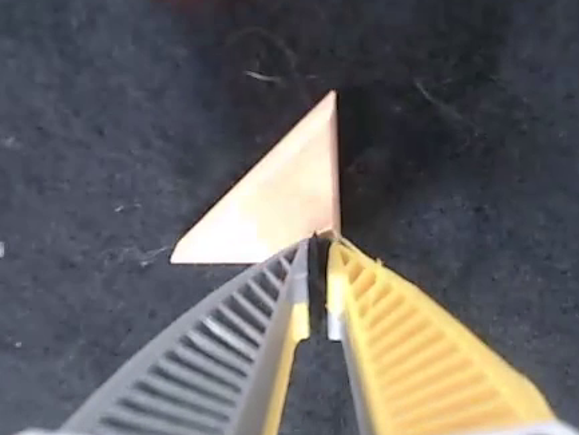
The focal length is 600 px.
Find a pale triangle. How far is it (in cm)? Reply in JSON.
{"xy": [276, 204], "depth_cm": 11.7}
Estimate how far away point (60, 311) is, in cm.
13.5
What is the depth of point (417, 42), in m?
0.104
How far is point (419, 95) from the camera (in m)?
0.108
